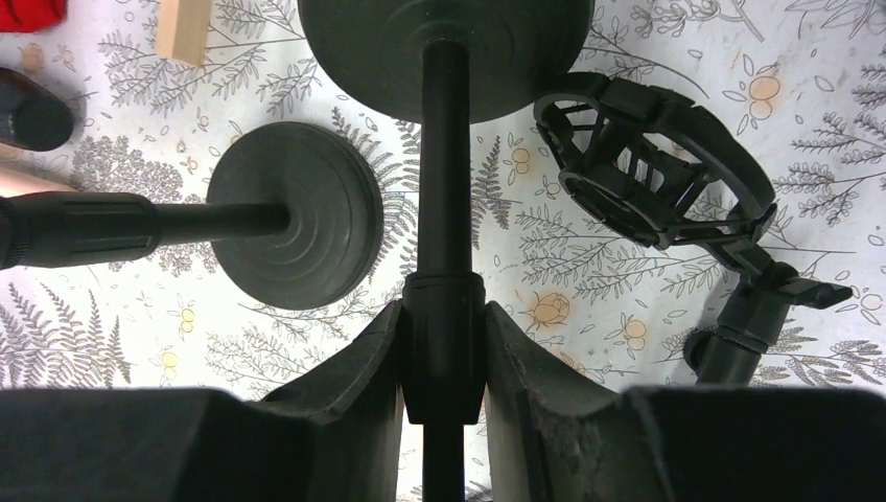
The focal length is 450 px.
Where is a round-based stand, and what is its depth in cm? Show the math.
Position in the image: (294, 166)
Edges: (285, 123), (306, 309)
Size in pixels = √((306 − 285)² + (309 − 123)²) = 187 px
True size ≈ 10.6 cm
Distance from the camera = focal length × true size / size in pixels = 450 × 10.6 / 187 = 25.5 cm
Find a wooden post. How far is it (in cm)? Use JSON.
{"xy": [183, 25], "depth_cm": 25.2}
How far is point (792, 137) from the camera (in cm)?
21.0
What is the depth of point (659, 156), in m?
0.20
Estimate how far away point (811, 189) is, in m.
0.21
